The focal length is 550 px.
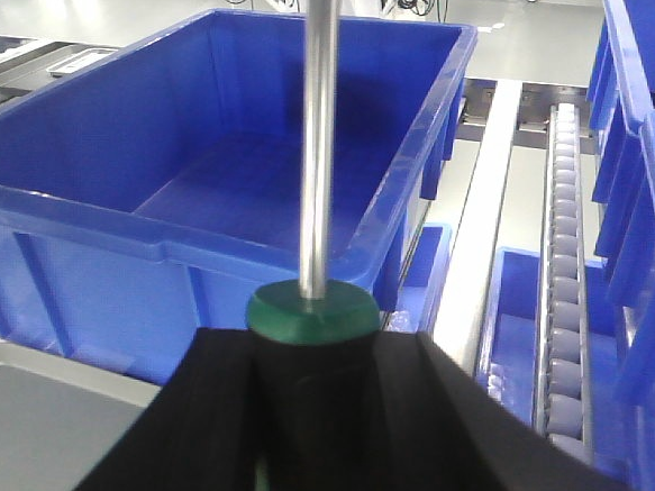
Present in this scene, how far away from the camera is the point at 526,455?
7.5 centimetres

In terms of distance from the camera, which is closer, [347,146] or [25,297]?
[25,297]

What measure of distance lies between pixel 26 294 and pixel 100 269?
0.10m

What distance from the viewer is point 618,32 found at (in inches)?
24.09

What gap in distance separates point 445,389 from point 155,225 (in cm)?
26.5

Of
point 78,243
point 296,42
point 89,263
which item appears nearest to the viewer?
point 78,243

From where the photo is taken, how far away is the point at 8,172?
0.46 m

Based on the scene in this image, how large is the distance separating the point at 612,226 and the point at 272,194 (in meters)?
0.36

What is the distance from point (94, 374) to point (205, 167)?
35.2 centimetres

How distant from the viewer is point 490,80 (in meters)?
0.90

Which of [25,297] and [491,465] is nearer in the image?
[491,465]

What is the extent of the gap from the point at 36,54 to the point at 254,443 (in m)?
1.24

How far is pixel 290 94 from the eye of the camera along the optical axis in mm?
753

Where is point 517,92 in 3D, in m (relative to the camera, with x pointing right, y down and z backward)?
(0.291, -0.235, -0.855)

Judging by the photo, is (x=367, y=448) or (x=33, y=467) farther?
(x=33, y=467)

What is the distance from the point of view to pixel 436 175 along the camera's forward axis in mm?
624

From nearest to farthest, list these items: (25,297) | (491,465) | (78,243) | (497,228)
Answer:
(491,465) → (78,243) → (25,297) → (497,228)

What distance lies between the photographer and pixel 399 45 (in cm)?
66.7

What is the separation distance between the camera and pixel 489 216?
23.49 inches

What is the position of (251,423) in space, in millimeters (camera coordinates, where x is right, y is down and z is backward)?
(-13, 30, -96)

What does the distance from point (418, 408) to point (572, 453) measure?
36.8cm

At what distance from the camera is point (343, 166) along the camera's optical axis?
2.344ft

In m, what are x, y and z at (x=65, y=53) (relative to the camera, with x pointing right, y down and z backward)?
(-0.529, -0.389, -1.108)
